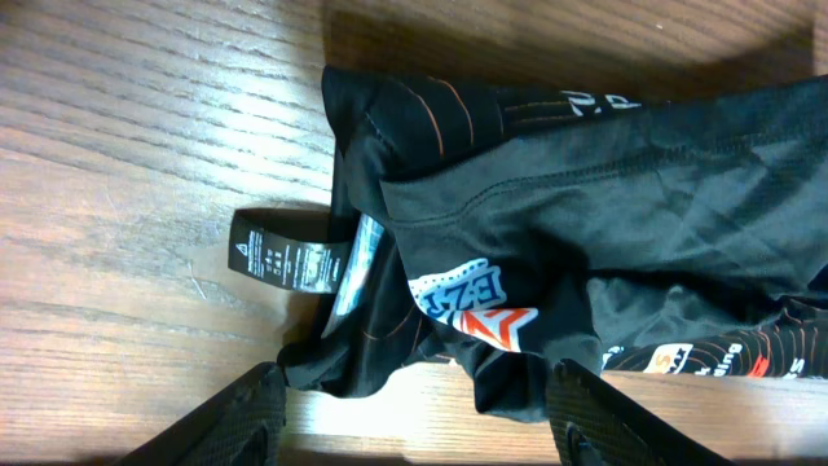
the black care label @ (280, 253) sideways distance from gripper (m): left 0.054
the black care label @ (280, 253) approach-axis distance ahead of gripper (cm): 7.6
